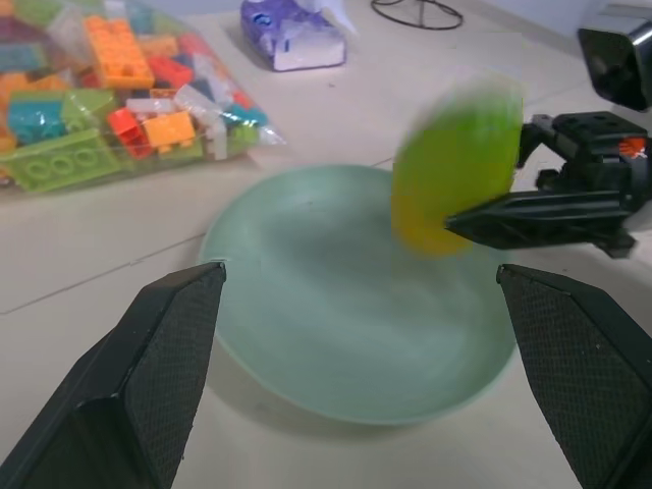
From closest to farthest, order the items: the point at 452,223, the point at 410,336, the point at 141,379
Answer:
the point at 141,379, the point at 452,223, the point at 410,336

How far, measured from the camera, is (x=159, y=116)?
0.916 ft

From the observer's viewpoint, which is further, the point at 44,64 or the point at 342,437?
the point at 44,64

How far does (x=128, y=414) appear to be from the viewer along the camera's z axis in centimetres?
5.7

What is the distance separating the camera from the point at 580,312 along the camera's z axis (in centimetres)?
6.9

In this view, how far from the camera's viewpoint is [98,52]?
10.75 inches

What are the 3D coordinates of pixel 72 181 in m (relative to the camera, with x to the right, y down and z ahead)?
(-0.179, -0.045, 0.282)

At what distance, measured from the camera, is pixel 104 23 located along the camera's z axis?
0.956 feet

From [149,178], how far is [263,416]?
20.6 centimetres

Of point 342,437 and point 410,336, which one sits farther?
point 410,336

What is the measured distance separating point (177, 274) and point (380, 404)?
13.8 cm

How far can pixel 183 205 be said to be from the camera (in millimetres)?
291

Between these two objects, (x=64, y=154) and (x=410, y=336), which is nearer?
(x=410, y=336)

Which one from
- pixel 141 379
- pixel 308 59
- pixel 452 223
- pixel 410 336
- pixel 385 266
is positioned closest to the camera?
pixel 141 379

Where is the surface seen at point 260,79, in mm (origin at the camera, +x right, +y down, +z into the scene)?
(-72, -181, 440)

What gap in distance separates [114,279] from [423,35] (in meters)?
0.560

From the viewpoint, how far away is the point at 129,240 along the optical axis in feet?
0.860

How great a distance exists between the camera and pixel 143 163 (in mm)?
296

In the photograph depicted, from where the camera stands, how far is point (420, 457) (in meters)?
0.185

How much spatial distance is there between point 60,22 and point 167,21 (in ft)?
0.266

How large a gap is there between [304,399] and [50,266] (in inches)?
6.96

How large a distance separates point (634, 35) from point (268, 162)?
247 millimetres

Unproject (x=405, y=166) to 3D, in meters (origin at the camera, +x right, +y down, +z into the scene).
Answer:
(0.040, -0.039, 0.199)
